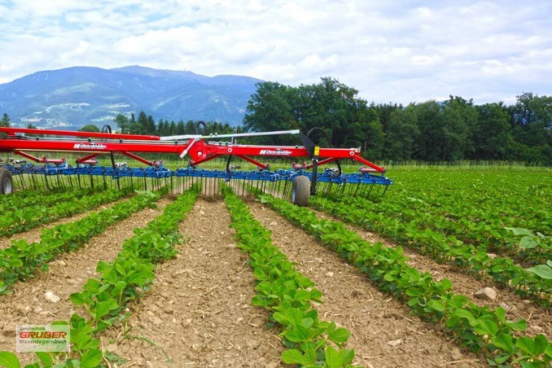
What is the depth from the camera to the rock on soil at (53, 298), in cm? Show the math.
Edges: (45, 292), (57, 302)
Real size parallel to the image plane: about 13.8 cm
Size in the image = sqrt((57 - 45)^2 + (302 - 292)^2) = 16 px
Focal length: about 380 px
Distance = focal length * real size / size in the image = 380 * 13.8 / 16 = 327.8 cm
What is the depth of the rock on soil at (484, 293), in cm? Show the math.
Edges: (474, 293), (496, 298)
Real size parallel to the image plane: about 22.4 cm
Size in the image = sqrt((496 - 474)^2 + (298 - 293)^2) = 23 px
Distance = focal length * real size / size in the image = 380 * 22.4 / 23 = 370.1 cm
